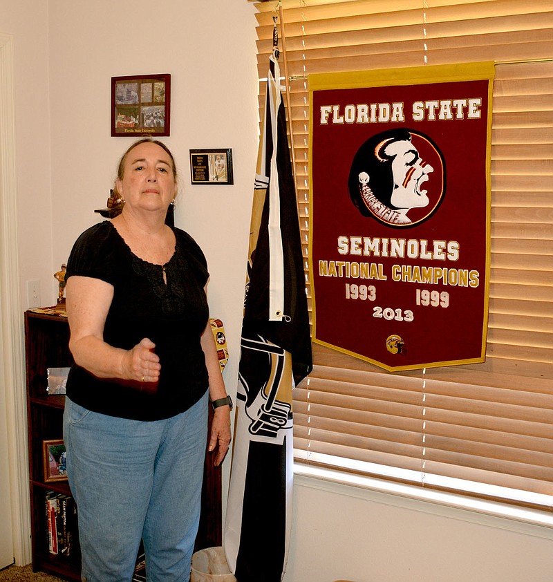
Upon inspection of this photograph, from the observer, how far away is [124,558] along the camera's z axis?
184 centimetres

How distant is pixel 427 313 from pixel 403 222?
0.92ft

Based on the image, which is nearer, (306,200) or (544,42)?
(544,42)

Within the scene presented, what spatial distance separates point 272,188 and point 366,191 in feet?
0.97

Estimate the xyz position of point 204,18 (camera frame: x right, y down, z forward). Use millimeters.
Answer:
(-249, -951, 2266)

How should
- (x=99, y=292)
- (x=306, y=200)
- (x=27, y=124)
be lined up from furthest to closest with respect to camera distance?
(x=27, y=124)
(x=306, y=200)
(x=99, y=292)

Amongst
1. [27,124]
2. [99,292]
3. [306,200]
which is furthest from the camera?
[27,124]

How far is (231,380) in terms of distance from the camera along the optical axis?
2387 millimetres

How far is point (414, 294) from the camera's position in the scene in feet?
6.40

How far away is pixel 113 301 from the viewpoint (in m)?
1.74

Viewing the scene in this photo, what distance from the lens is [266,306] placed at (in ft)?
6.70

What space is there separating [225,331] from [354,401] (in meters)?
0.55

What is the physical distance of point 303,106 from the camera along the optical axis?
2.12m

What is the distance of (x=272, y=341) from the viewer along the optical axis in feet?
6.79

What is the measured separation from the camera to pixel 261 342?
2092 mm

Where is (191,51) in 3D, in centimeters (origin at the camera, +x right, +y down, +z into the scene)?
(-30, -85, 230)

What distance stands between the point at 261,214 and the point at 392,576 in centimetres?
127

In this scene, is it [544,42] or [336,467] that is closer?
[544,42]

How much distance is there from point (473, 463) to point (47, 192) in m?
1.94

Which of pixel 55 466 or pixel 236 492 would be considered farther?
pixel 55 466

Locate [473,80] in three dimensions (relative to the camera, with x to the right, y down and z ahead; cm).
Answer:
(55, -59, 182)

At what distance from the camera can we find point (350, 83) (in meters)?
1.99

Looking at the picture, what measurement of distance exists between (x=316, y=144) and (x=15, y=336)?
56.4 inches
